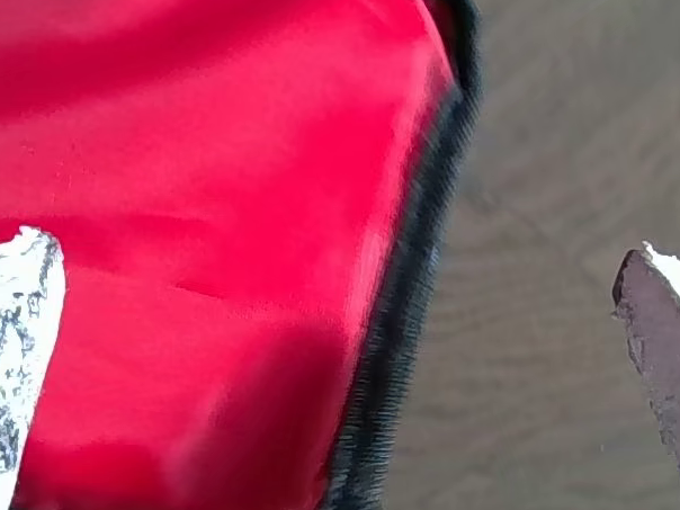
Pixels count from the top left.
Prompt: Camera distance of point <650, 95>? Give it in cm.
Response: 27 centimeters

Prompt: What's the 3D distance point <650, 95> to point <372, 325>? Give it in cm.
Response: 16 centimeters

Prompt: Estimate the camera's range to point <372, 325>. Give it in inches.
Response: 7 inches

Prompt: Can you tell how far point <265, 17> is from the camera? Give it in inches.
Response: 8 inches

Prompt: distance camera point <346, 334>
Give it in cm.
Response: 17 centimeters

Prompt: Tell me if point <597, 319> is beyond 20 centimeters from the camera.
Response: yes

